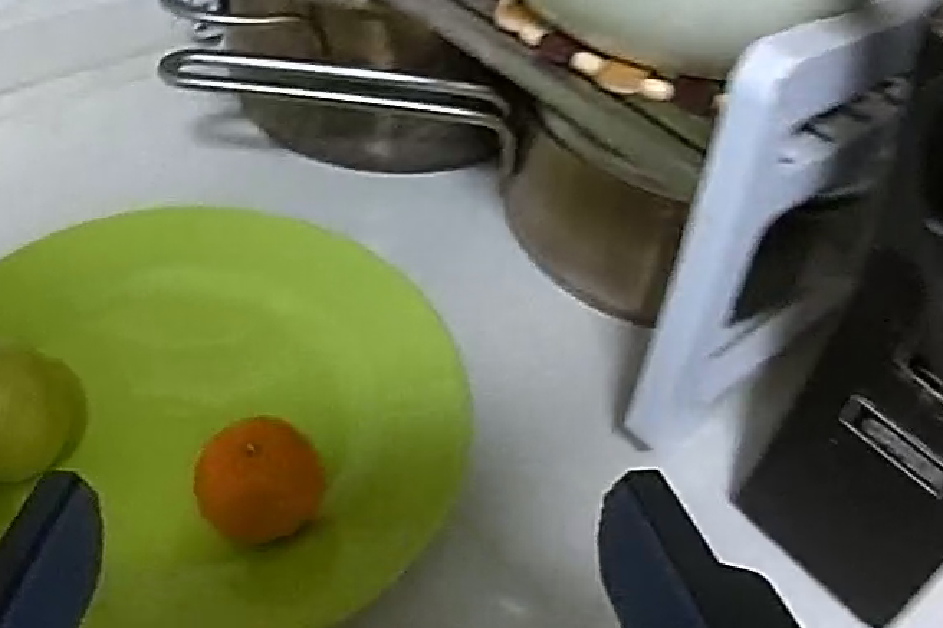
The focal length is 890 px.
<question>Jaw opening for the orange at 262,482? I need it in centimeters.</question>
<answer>4.2 centimeters.</answer>
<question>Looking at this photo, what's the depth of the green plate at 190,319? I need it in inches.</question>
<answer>14.6 inches.</answer>
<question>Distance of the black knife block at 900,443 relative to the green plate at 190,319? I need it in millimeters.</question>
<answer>279 millimeters.</answer>
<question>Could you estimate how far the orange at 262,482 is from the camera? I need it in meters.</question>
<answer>0.271 meters.</answer>
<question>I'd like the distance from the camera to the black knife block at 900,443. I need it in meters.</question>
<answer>0.238 meters.</answer>
